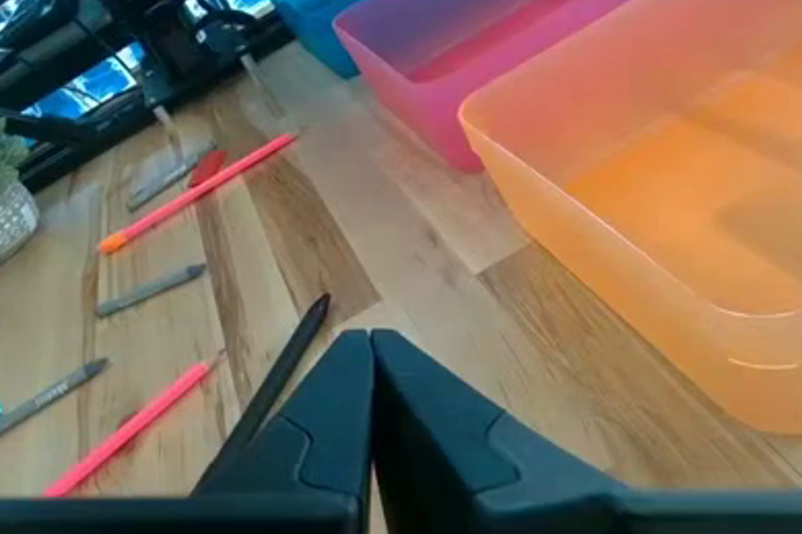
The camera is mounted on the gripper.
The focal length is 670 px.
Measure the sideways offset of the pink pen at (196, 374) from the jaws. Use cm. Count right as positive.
-7.4
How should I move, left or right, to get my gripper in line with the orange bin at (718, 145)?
right
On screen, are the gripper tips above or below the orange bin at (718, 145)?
below
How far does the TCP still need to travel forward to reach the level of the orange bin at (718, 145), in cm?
21.8
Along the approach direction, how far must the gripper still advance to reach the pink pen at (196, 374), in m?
0.218
